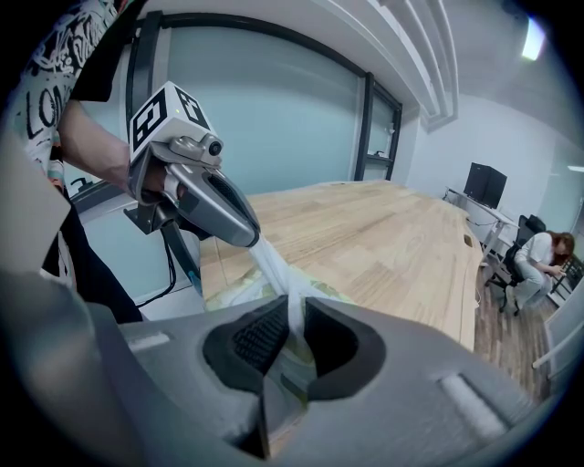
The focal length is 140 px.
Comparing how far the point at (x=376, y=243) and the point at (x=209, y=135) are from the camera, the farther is the point at (x=376, y=243).
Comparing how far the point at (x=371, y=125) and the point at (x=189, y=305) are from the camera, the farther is the point at (x=371, y=125).
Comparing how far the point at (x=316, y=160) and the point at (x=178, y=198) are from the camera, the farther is the point at (x=316, y=160).
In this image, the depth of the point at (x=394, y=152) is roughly 1.642m.
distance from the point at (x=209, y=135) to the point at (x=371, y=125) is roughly 1.868m
